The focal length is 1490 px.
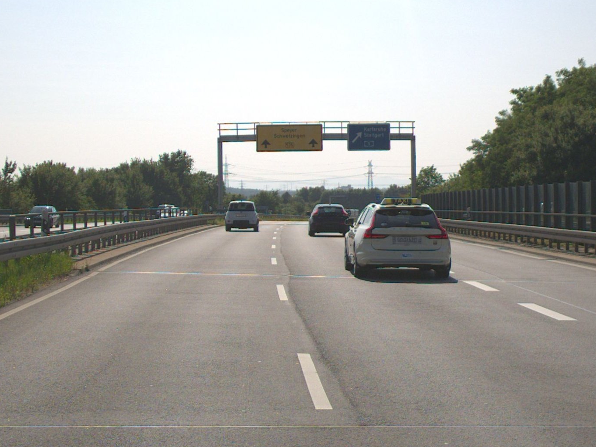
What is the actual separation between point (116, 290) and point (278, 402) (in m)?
13.8

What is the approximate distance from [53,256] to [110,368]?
1576 cm

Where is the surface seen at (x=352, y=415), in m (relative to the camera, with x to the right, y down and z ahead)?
(0.39, 1.35, 10.57)

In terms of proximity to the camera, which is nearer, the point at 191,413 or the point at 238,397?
the point at 191,413

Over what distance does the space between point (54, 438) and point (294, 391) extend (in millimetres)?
2818

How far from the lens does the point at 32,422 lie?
33.3 ft

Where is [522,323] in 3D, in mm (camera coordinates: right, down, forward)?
(2843, 1263, 18889)

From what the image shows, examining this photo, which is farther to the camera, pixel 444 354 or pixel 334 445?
pixel 444 354

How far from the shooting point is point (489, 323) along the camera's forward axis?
18894mm

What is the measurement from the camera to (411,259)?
27368 mm

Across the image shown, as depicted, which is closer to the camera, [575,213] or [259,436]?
[259,436]

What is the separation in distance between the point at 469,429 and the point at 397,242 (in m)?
17.6

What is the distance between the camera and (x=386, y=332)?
1744 cm

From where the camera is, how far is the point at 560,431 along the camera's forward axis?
393 inches

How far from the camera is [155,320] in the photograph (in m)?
18.7

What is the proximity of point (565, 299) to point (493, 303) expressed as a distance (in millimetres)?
1529

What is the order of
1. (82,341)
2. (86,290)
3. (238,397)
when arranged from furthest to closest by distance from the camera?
1. (86,290)
2. (82,341)
3. (238,397)

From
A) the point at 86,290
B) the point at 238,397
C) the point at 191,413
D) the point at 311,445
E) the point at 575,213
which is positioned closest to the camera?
the point at 311,445

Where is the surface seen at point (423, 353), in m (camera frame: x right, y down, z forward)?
(1.26, 1.30, 15.02)

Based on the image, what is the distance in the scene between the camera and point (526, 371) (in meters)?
13.5

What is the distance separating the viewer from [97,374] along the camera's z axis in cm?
1300

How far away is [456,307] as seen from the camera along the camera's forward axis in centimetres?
2142

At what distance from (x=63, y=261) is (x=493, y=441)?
786 inches
